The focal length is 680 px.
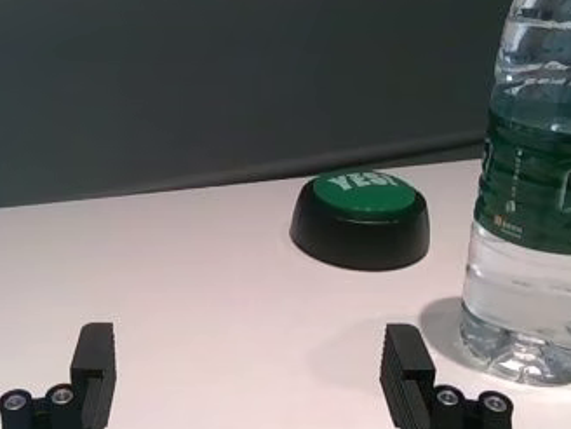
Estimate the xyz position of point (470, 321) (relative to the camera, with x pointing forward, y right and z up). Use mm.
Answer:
(324, 83, -48)

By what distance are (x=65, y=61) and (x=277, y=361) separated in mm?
670

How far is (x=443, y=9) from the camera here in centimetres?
113.7

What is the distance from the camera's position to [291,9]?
99.2 cm

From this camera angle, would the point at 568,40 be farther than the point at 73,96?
No

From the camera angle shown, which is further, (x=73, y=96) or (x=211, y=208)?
(x=73, y=96)

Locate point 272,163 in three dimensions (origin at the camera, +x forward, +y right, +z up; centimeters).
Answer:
(92.6, -1.9, 7.0)

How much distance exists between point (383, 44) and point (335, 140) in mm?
173

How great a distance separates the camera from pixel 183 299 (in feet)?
1.20

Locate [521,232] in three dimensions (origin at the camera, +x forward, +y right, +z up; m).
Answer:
(0.288, 0.094, -0.007)

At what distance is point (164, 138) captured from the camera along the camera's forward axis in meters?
0.98

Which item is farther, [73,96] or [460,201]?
[73,96]

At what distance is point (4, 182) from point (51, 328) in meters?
0.65

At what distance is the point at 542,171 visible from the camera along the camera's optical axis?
0.28 m

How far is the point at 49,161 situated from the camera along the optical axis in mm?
920

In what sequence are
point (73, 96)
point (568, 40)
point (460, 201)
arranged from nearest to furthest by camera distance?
point (568, 40) → point (460, 201) → point (73, 96)

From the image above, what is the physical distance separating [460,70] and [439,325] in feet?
3.06

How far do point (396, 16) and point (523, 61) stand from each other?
869mm

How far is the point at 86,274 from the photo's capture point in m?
0.38

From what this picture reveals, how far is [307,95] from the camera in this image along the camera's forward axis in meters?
1.07

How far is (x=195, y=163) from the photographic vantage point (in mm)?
1025

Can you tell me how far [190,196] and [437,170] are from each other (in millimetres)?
199

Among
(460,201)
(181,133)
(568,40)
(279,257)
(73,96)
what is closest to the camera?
(568,40)
